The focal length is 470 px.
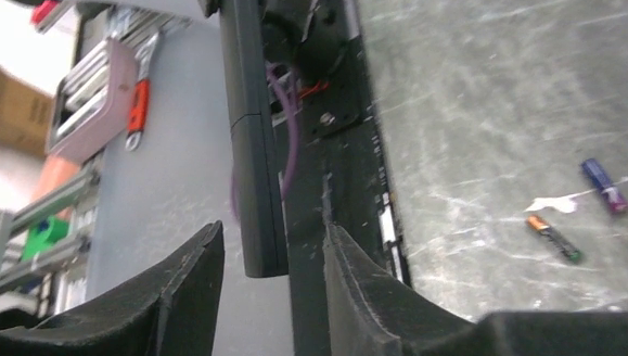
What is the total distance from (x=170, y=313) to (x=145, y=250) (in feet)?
1.94

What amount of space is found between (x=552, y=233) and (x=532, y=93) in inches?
4.86

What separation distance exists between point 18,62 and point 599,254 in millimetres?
3341

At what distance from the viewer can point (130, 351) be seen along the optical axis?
64 millimetres

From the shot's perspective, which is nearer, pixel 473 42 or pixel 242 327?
pixel 473 42

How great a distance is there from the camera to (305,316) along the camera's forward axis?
44.3cm

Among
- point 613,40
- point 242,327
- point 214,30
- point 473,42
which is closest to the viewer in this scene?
point 613,40

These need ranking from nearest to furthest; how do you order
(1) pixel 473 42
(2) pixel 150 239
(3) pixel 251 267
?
(3) pixel 251 267, (1) pixel 473 42, (2) pixel 150 239

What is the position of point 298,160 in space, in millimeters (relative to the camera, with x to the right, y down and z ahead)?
(-18, -20, 522)

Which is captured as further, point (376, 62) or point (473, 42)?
point (376, 62)

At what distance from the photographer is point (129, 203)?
0.70 metres

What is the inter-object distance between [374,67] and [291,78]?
0.10 m

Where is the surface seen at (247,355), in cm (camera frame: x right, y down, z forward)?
(-6.7, 17.7, 46.7)

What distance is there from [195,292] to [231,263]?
0.43 m

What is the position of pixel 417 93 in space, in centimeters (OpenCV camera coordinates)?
(10.1, -8.3, 46.9)

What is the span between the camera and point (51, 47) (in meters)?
3.07

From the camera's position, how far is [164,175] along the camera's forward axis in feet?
2.20

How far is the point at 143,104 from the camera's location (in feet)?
2.50

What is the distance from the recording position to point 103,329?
0.219ft

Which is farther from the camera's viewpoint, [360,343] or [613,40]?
[613,40]

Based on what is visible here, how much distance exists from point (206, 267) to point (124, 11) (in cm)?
101.7

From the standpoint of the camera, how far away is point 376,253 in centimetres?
43.0

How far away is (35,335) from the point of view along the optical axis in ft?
0.17
